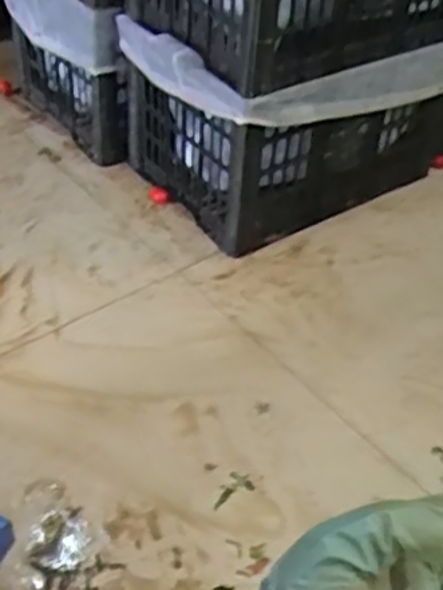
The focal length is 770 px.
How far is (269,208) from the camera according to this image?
1208mm

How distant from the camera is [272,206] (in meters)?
1.21

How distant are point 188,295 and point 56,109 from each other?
590 millimetres

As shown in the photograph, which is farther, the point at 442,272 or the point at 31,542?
the point at 442,272

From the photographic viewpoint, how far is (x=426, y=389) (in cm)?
103.2

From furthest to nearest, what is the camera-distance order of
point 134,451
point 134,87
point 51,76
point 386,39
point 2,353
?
point 51,76 → point 134,87 → point 386,39 → point 2,353 → point 134,451

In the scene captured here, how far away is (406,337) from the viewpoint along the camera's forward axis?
3.574 feet

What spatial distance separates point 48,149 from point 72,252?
0.29m

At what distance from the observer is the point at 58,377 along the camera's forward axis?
1.00 m

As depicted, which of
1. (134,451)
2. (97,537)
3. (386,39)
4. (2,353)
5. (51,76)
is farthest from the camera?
(51,76)

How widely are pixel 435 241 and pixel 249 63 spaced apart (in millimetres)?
456

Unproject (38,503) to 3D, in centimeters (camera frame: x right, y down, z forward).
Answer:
(-20.0, 22.8, 87.3)

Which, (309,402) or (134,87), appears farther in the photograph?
(134,87)

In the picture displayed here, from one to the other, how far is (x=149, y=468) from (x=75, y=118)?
742 millimetres

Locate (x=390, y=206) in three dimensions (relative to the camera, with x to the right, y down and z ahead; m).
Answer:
(0.295, -0.154, 1.318)

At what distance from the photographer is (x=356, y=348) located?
1.08 meters

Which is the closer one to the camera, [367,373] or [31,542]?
[31,542]

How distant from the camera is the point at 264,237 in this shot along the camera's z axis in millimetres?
1233

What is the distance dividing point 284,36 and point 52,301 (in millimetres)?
490

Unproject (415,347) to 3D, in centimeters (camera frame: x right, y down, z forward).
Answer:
(27.5, 7.4, 107.7)

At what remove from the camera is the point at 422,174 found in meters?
1.37

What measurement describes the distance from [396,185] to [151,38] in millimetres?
505

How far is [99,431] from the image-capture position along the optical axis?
934 mm
